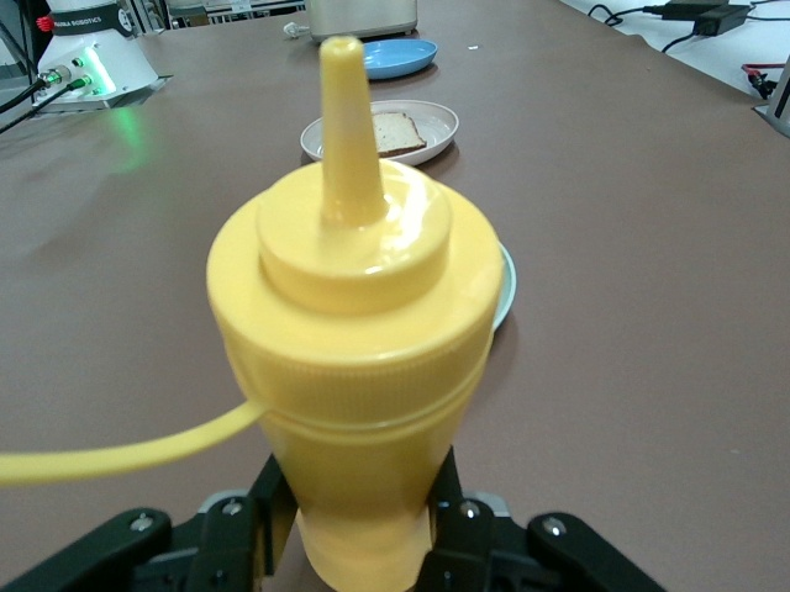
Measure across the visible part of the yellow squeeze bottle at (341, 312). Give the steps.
Real span ≈ 5.5 cm
Edge pixels: (208, 273), (486, 356)
Span in the image = √((486 - 208)² + (356 - 273)²) = 290 px
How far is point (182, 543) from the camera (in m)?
0.111
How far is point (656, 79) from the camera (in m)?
0.703
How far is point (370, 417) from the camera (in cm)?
8.7
